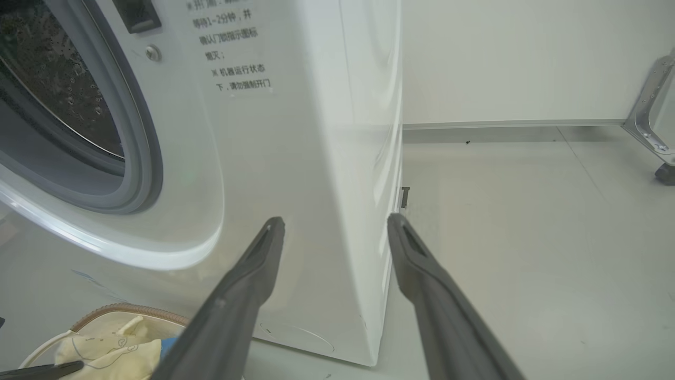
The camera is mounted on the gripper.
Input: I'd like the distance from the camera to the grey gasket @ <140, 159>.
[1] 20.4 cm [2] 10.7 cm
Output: 1
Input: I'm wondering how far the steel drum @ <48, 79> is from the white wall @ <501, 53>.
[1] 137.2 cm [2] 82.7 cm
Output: 2
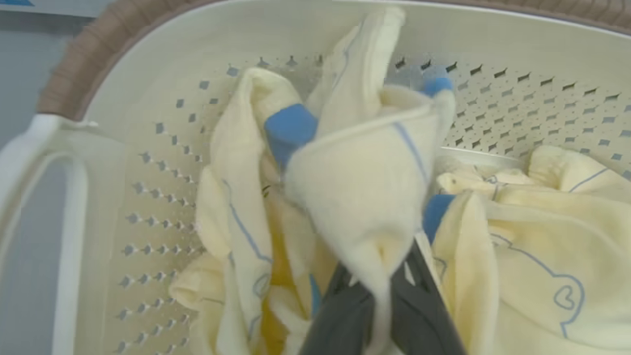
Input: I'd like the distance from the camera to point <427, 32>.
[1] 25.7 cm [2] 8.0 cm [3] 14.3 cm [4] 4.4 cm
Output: 3
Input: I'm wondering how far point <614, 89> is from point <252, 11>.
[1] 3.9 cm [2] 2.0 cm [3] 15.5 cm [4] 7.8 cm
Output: 3
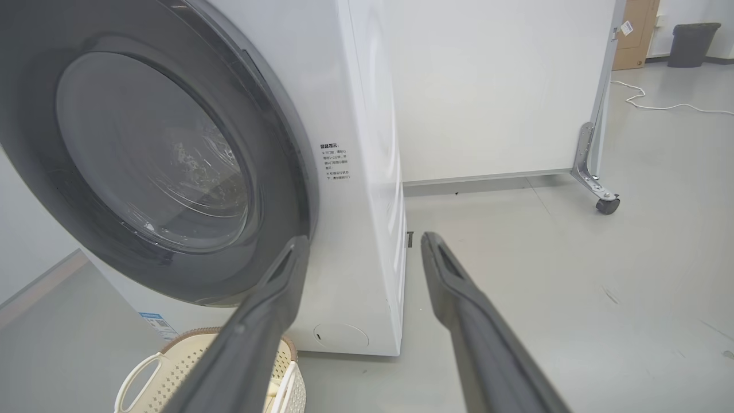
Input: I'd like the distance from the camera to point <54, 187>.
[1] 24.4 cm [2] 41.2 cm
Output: 2
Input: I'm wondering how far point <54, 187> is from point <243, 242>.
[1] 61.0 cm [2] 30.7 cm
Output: 2
